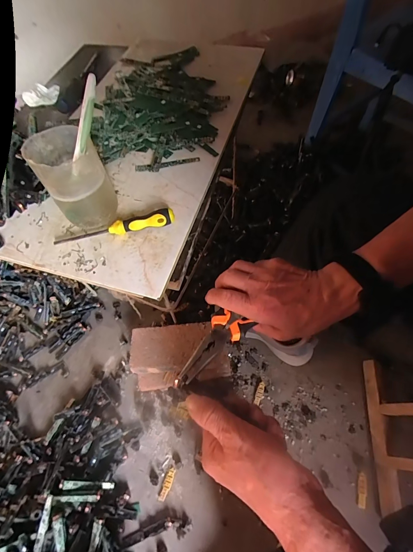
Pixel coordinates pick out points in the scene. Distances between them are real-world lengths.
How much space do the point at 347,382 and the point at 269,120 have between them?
87.8 cm

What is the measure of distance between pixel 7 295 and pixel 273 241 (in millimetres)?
739

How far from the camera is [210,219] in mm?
917

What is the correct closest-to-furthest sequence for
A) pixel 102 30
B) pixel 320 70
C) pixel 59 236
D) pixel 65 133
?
pixel 65 133, pixel 59 236, pixel 320 70, pixel 102 30

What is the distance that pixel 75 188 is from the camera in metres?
0.339

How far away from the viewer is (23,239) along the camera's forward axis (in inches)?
15.59

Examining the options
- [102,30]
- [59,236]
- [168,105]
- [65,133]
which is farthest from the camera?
[102,30]

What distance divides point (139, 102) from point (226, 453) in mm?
523

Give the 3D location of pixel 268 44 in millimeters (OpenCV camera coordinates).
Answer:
(215, -801, 1014)

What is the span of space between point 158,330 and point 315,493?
0.521 m

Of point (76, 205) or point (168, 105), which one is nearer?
point (76, 205)

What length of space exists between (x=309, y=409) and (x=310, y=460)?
0.098 m

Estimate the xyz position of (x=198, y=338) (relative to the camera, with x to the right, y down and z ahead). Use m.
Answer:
(-0.019, 0.142, 0.668)

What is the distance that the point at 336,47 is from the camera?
1.862 feet

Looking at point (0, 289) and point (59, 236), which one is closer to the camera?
point (59, 236)

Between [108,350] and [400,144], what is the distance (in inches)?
38.90

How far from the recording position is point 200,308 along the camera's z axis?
0.779m

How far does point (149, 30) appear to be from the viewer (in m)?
1.242

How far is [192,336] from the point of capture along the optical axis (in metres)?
0.669

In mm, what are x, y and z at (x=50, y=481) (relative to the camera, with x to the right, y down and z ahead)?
(-307, 405, 575)

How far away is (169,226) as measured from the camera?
0.392m

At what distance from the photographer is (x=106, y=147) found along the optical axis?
0.474 meters

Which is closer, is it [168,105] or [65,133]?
[65,133]
